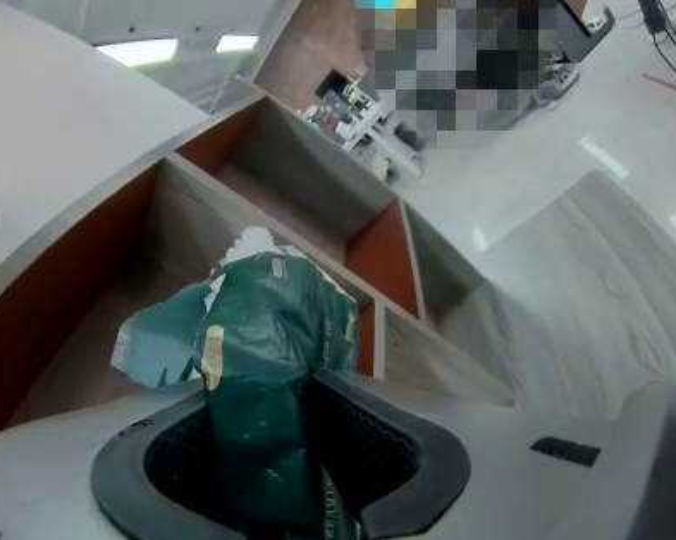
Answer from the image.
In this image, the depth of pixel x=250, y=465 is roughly 8.2cm.
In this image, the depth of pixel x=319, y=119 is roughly 230.3cm.
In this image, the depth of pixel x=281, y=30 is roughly 330.1cm.
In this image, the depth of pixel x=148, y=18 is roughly 123.0cm.
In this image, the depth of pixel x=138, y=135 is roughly 27.5cm.
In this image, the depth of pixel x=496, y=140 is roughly 175.5cm.
